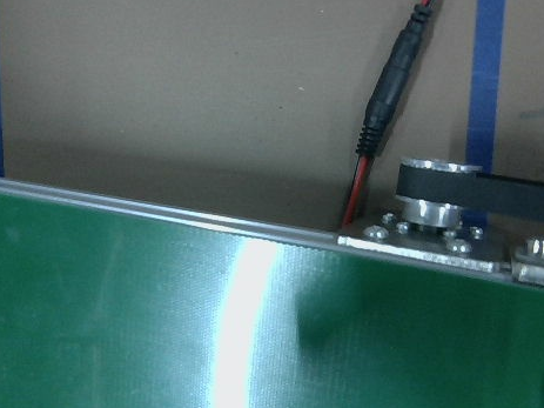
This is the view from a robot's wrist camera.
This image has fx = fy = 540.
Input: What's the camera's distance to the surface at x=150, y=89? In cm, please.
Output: 25.8 centimetres
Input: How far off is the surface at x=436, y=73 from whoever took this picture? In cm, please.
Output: 21.1 centimetres
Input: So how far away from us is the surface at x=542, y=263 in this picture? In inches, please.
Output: 5.6 inches
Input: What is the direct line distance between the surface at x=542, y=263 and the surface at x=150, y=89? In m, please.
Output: 0.187 metres
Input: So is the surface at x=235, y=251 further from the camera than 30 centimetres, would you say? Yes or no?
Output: no
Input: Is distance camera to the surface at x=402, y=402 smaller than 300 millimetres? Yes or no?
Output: yes
